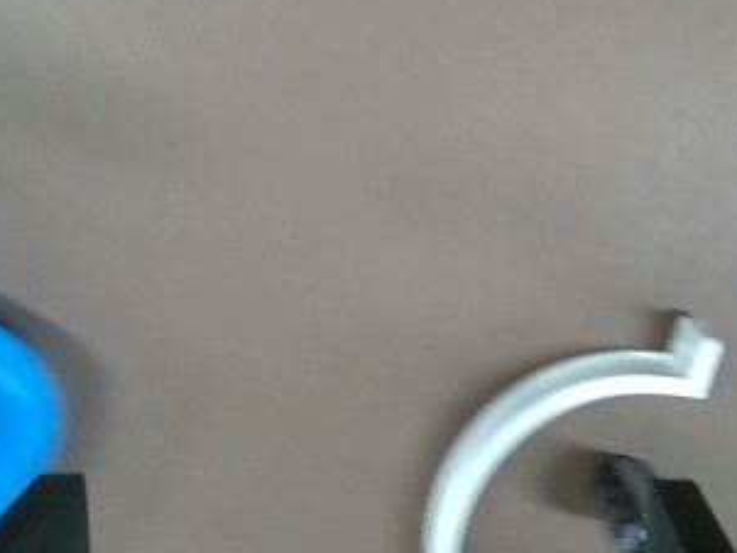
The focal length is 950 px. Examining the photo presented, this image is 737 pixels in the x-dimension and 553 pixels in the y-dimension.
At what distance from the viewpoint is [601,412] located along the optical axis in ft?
1.296

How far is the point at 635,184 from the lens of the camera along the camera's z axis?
373mm

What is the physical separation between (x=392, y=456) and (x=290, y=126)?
0.461 feet

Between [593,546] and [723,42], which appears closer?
[723,42]

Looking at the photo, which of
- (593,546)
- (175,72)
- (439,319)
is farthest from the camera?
(593,546)

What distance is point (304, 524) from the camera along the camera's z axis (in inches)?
15.83

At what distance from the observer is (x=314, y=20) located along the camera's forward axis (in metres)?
0.354

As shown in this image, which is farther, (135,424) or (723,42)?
(135,424)

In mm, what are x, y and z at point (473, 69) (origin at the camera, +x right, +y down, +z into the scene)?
(41, -80, 360)

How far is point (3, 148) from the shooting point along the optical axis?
14.21 inches

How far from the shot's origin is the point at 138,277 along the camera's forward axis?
375mm

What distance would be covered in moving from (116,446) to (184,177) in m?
0.111

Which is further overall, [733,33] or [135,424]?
[135,424]

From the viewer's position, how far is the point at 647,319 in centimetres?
38.6

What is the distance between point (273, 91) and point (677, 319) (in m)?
0.187

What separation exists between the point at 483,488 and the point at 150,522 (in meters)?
0.135

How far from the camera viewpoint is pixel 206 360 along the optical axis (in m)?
0.384

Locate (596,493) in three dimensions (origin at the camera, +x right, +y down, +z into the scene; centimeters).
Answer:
(9.5, 8.9, 39.8)

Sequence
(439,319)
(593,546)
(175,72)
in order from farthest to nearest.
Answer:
(593,546)
(439,319)
(175,72)

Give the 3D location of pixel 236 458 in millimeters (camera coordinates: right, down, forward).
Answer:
(-52, 72, 394)

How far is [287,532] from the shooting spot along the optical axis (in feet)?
1.321

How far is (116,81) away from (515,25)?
15.3cm

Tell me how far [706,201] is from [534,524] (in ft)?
0.499
